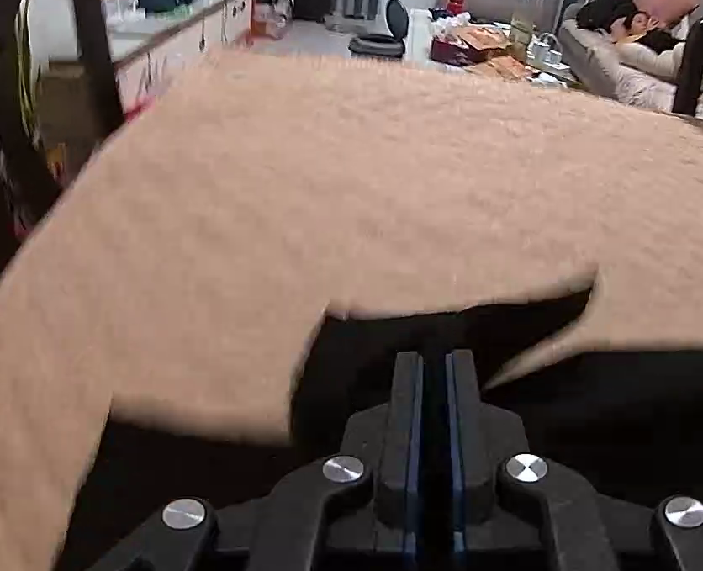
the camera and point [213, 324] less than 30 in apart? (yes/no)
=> Yes.
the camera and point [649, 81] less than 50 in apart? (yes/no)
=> No.
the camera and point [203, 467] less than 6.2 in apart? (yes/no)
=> No.
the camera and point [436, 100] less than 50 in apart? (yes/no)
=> Yes.
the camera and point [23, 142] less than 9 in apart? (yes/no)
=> No.
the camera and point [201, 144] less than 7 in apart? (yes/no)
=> No.
